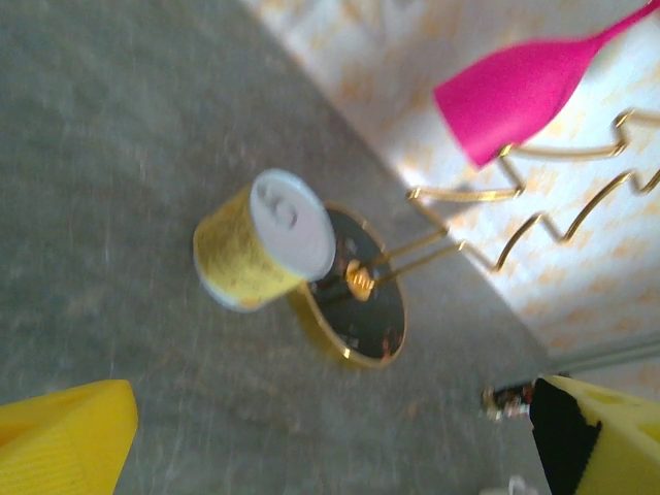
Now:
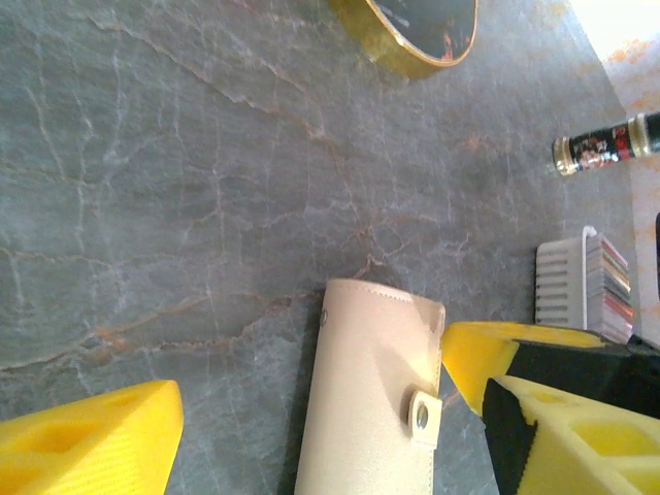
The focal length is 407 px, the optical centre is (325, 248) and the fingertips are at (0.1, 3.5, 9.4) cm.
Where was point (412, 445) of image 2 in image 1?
out of view
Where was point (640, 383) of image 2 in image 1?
out of view
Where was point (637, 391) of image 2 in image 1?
out of view
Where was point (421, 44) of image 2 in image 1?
[366, 351]
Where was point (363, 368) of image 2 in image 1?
out of view
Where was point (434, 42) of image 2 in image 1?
[376, 349]
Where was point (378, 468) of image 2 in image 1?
out of view
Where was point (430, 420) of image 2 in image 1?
out of view
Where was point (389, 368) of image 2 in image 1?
out of view
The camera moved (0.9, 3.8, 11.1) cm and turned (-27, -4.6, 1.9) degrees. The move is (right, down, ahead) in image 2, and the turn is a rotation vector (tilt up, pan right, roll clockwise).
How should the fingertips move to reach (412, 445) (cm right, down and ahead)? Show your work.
In image 1: out of view, so can't triangulate
Depth by eye ≈ 16.5 cm
Right of the camera = (x - centre x) * depth / focal length = (412 - 325) * 16.5 / 407 = 3.5 cm
Down from the camera = (y - centre y) * depth / focal length = (445 - 248) * 16.5 / 407 = 8.0 cm
From the fingertips = (right, down, depth) - fingertips = (3.5, 8.0, 16.5) - (0.1, 3.5, 9.4) = (3.4, 4.5, 7.1) cm
Would closing now pinch that exact spot? no
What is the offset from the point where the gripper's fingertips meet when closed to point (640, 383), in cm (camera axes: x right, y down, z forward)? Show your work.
In image 1: out of view, so can't triangulate
Depth by eye ≈ 14.1 cm
Right of the camera ≈ 11.1 cm
Down from the camera ≈ 4.7 cm
From the fingertips = (right, down, depth) - fingertips = (11.1, 4.7, 14.1) - (0.1, 3.5, 9.4) = (11.0, 1.2, 4.7) cm
Would closing now pinch that exact spot? no
